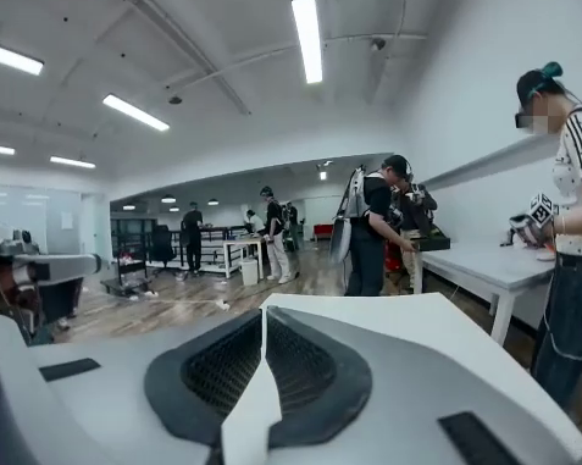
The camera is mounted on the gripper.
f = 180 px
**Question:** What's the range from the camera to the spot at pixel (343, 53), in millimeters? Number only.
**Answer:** 1889

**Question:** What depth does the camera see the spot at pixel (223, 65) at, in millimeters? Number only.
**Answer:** 1969

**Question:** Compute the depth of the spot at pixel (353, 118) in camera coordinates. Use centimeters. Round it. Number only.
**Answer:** 305

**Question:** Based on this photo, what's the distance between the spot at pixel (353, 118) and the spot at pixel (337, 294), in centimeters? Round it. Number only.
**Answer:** 304

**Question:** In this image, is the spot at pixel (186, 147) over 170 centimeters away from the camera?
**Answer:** Yes

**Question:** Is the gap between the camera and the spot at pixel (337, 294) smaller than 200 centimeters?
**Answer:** No

